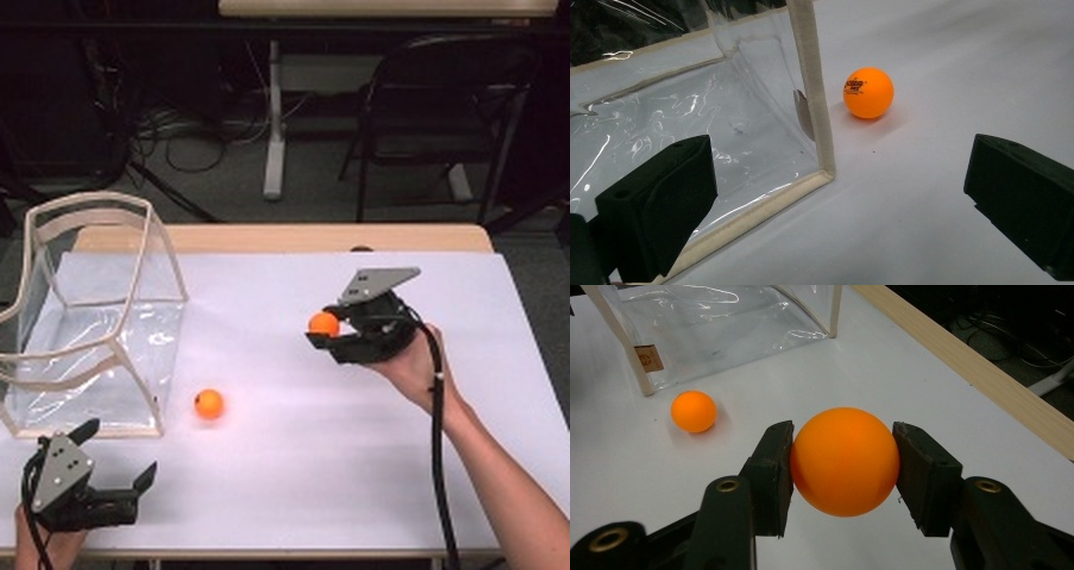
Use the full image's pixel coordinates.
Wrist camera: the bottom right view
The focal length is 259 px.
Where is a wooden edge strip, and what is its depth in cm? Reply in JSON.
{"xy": [980, 369], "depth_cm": 37.8}
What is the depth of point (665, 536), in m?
0.064
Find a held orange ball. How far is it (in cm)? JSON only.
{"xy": [845, 461], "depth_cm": 8.2}
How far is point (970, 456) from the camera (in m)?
0.264
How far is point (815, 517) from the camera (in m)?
0.217
